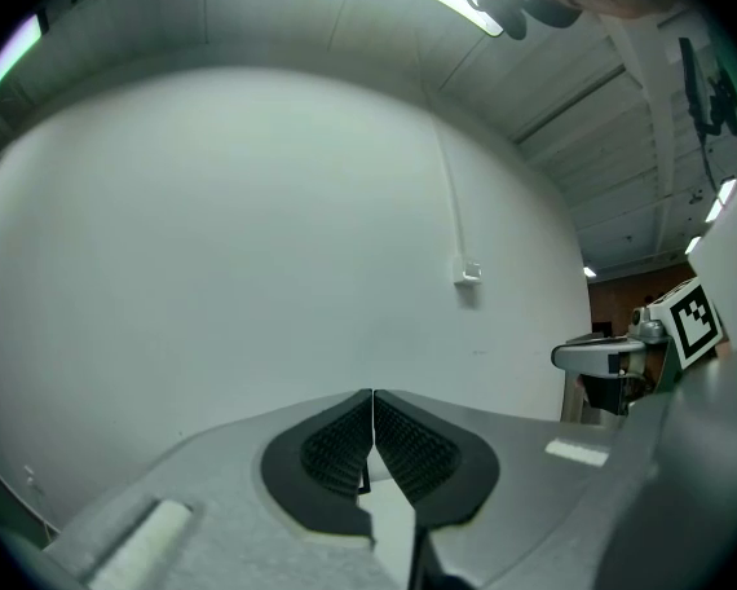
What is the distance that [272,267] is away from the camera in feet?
1.338

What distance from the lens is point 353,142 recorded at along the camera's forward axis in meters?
0.545

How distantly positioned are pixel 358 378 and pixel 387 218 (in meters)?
0.436

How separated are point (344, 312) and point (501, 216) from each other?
867mm

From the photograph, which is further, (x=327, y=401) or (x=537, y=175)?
(x=537, y=175)

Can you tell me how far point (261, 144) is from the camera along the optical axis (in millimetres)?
435

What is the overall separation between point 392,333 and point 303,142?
0.606m

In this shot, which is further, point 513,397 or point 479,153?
point 479,153

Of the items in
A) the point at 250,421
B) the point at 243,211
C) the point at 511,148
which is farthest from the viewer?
the point at 511,148

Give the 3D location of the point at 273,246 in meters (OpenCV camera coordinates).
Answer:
(-0.217, -0.111, 0.415)

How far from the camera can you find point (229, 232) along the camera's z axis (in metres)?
0.383

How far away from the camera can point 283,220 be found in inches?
17.00

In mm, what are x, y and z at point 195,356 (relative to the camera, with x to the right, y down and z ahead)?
(-360, 126, 320)

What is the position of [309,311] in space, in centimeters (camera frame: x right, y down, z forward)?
(-13.1, 3.6, 42.2)

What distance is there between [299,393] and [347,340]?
0.520 ft

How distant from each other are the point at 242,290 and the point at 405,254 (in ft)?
1.376

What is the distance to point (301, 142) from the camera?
0.480 metres

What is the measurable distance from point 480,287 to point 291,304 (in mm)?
607

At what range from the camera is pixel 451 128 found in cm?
80.2

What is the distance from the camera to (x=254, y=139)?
1.408 ft

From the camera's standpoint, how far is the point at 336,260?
463mm

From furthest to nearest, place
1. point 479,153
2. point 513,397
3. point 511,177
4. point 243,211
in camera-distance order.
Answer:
point 511,177 → point 479,153 → point 513,397 → point 243,211

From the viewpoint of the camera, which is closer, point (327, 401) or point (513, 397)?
point (327, 401)
